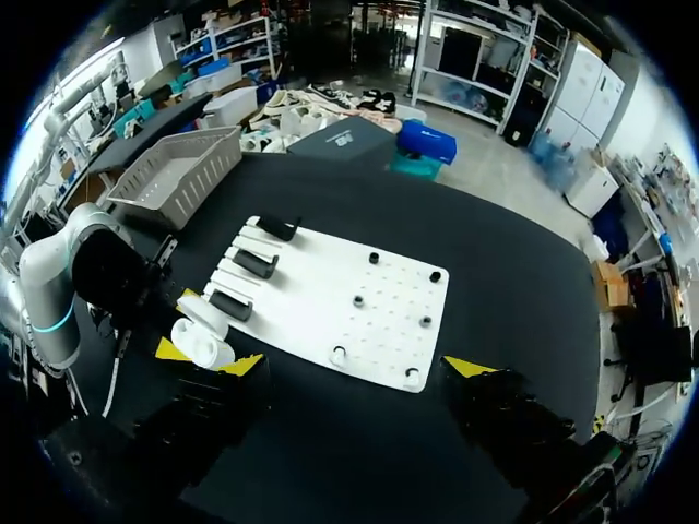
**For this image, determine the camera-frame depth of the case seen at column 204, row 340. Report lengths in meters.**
about 0.129m

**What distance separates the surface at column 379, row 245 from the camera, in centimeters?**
about 31.1cm

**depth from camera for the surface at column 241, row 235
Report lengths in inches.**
about 12.1in

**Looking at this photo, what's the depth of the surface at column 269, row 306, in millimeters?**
about 258mm

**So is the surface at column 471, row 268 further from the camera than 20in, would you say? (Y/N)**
N

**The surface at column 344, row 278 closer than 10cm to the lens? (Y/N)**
N

